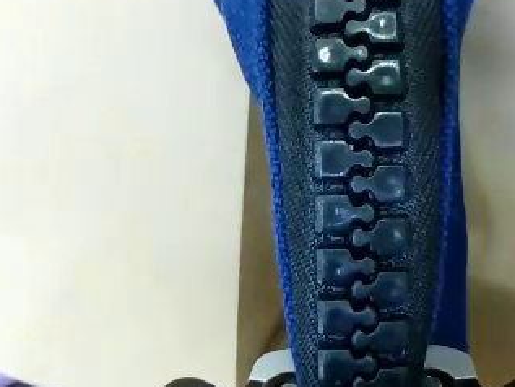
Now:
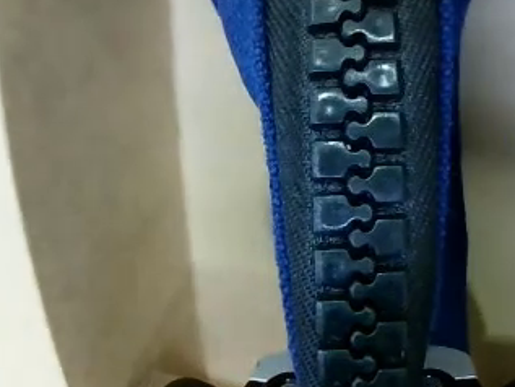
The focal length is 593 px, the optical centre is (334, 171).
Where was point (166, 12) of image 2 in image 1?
hidden
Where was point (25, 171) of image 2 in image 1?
[256, 105]
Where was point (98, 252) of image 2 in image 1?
hidden
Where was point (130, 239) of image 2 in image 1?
hidden
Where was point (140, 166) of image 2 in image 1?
hidden
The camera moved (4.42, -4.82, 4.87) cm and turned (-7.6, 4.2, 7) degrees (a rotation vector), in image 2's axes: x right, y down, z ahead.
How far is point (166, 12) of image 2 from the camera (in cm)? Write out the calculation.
In image 1: hidden, so can't triangulate
Estimated depth ≈ 21.5 cm
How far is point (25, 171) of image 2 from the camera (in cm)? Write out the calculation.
In image 1: (256, 105)
Lens distortion: too large to triangulate
Estimated depth ≈ 16.2 cm
